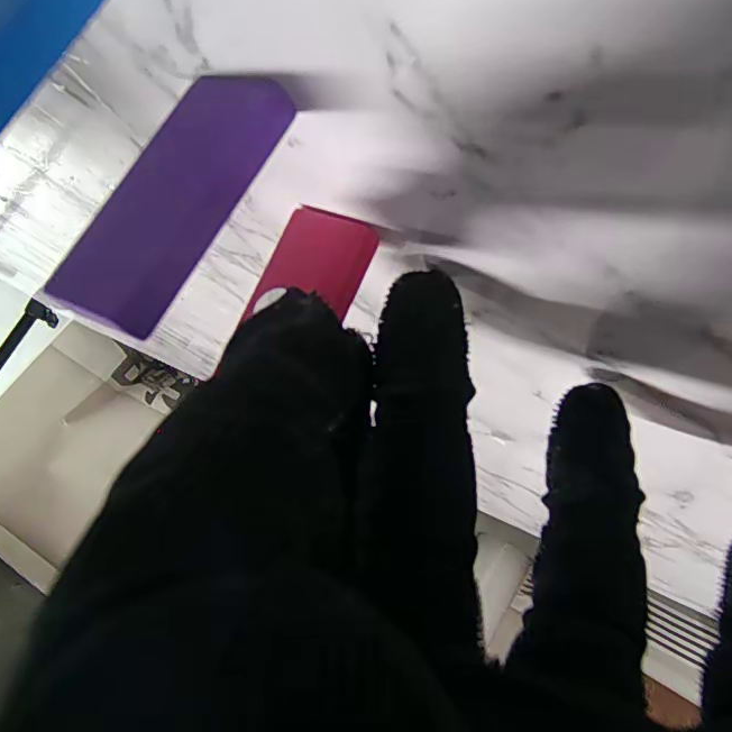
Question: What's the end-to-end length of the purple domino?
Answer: About 0.043 metres

